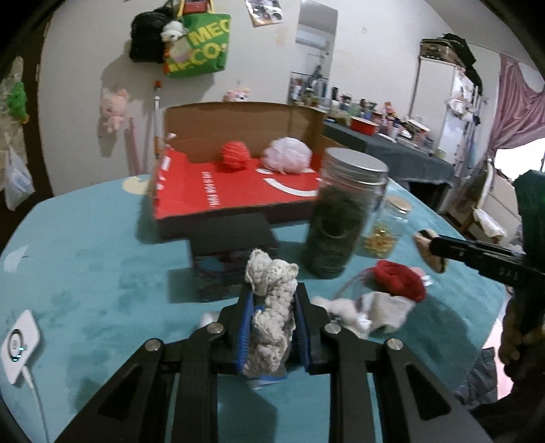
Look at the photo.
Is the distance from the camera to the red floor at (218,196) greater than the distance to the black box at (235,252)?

yes

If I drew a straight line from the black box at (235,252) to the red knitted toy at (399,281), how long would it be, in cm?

around 16.9 cm

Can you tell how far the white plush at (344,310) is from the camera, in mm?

around 173 mm

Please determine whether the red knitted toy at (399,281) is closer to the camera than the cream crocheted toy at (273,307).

no

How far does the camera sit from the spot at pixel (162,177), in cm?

around 28.2 cm

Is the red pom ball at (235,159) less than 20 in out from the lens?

yes

